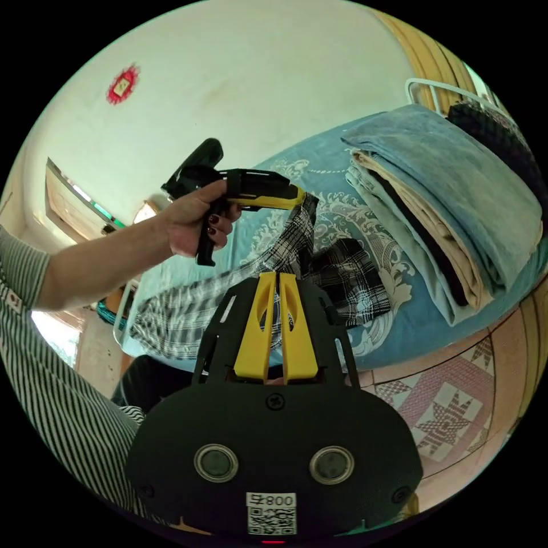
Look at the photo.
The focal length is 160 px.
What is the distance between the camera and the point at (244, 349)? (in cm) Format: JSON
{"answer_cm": 6.7}

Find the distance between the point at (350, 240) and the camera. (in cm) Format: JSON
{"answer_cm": 22.4}

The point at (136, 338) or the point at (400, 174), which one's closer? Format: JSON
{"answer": "point at (400, 174)"}

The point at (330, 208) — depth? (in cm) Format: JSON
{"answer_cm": 30.6}

